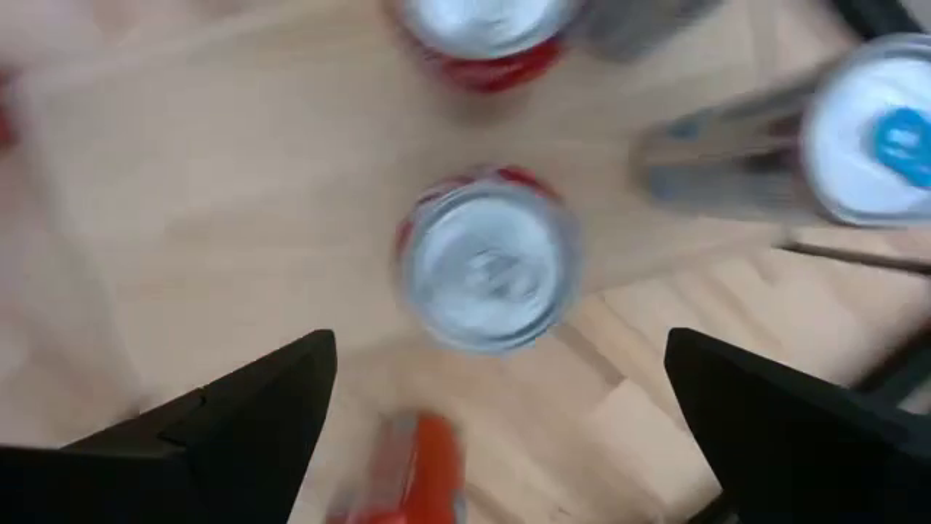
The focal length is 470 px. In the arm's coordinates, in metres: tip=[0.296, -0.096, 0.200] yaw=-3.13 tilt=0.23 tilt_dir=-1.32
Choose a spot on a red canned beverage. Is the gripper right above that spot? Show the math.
Red canned beverage: at (489, 249)
Where the gripper would land: (502, 305)
Gap right in the image: about -0.004 m
Gap up in the image: about 0.017 m
Image right, in the arm's axes = (cos(yaw), sin(yaw)) = (cos(-3.13), sin(-3.13)) = (-1.000, -0.012)
Image up, in the arm's axes = (-sin(yaw), cos(yaw)) = (0.012, -1.000)
Move = gap right * image right + gap up * image up = -0.004 * (-1.000, -0.012) + 0.017 * (0.012, -1.000) = (0.004, -0.017) m
Target = tip + move = (0.296, -0.096) + (0.004, -0.017) = (0.300, -0.113) m
Distance to move = sqrt(0.004^2 + (-0.017)^2) = 0.017 m
Lined up (within 0.02 m)? 0.017 < 0.02, so yes
